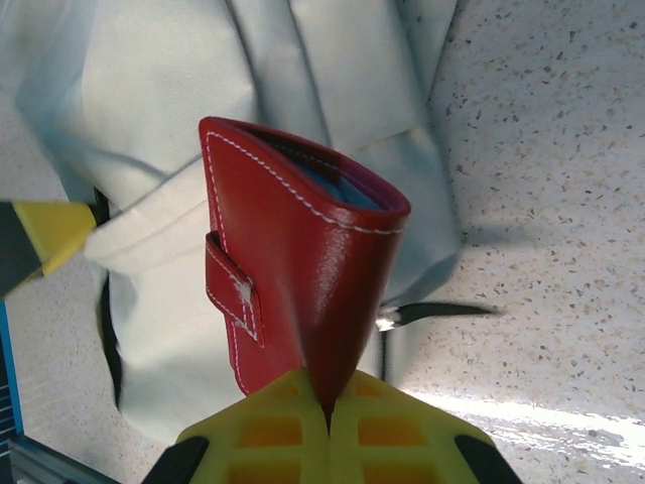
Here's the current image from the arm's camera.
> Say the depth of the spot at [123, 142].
About 238 millimeters.
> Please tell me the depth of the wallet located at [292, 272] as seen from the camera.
About 81 millimeters.
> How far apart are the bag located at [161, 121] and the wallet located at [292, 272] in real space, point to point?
About 183 millimeters.
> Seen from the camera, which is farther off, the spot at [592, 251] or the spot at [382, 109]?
The spot at [382, 109].
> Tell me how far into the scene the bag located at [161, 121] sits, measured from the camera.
About 223 millimeters.
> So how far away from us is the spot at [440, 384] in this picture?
About 227 millimeters.
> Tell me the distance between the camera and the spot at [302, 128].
About 214 millimeters.
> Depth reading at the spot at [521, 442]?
About 205 millimeters.
